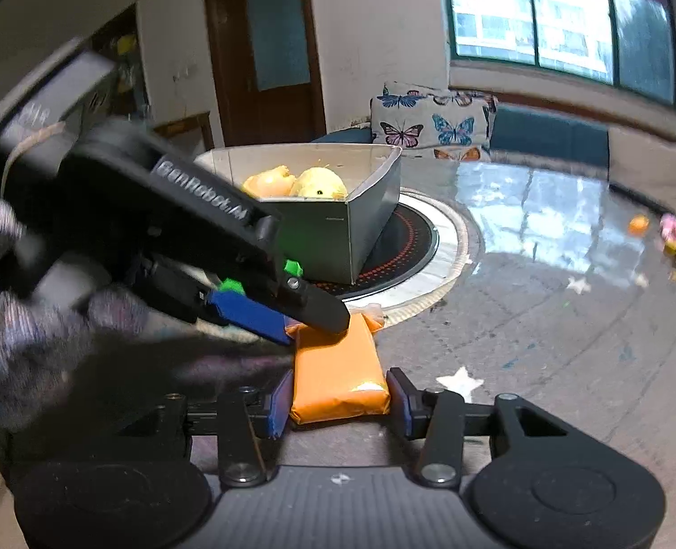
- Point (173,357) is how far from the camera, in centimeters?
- 19.9cm
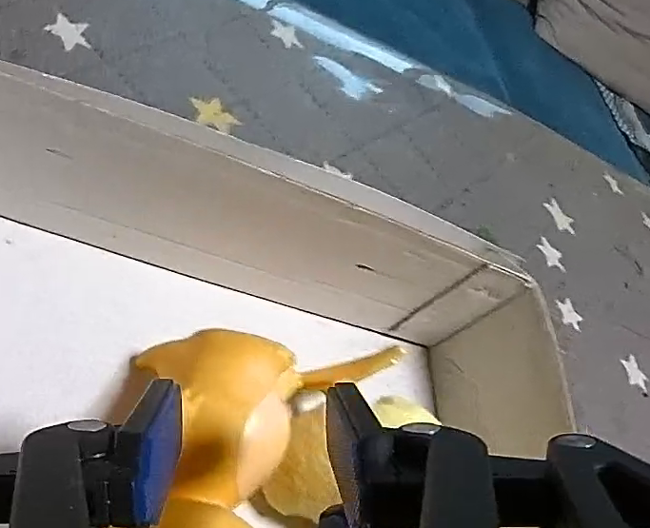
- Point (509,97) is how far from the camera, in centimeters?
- 138.0cm
